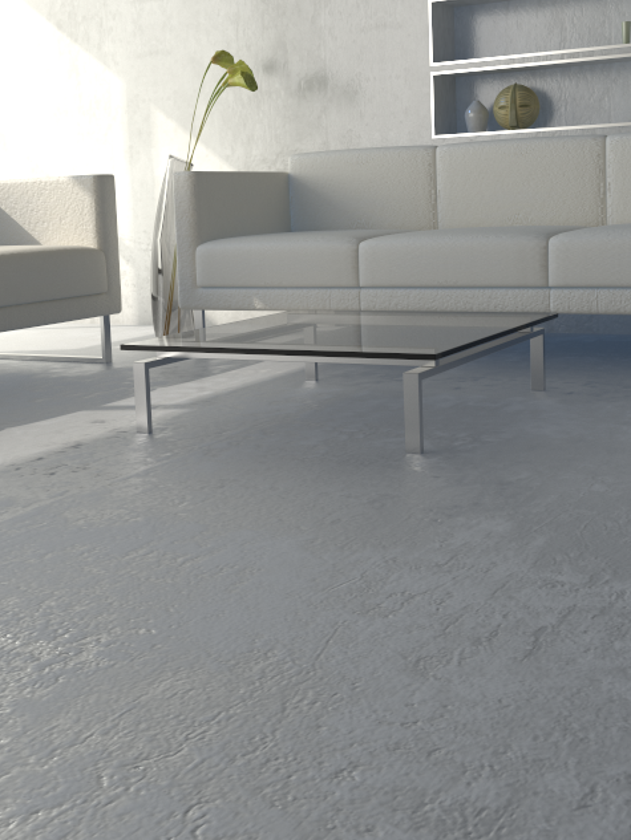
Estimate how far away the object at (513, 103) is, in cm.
411.3
